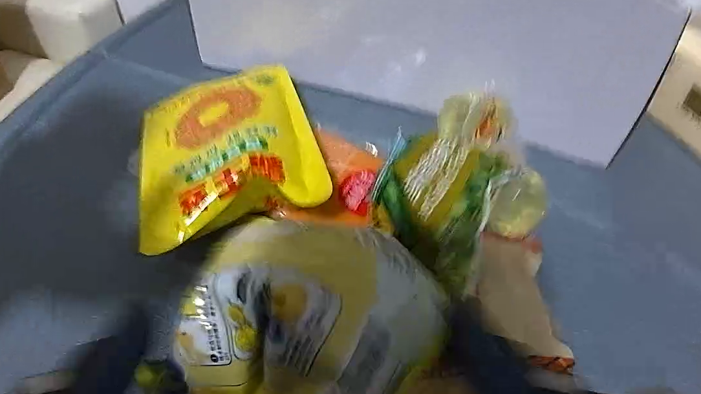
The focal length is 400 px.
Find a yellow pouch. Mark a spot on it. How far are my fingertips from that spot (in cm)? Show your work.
Where the fingertips would meet: pixel (299, 302), depth ≈ 12.9 cm
Yellow pouch: pixel (227, 160), depth ≈ 15.8 cm
Ahead = object depth - fingertip depth = 15.8 - 12.9 = 2.9 cm
Right of the fingertips ≈ -2.9 cm
Down from the fingertips ≈ -4.9 cm
Distance = √(ahead² + right² + down²) = √(2.9² + (-2.9)² + (-4.9)²) = 6.4 cm
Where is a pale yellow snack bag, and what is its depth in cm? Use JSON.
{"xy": [311, 354], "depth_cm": 8.4}
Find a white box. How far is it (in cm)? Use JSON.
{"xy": [421, 17], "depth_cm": 18.1}
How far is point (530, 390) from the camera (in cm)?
6.3
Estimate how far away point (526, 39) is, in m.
0.16
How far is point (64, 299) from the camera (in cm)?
16.0
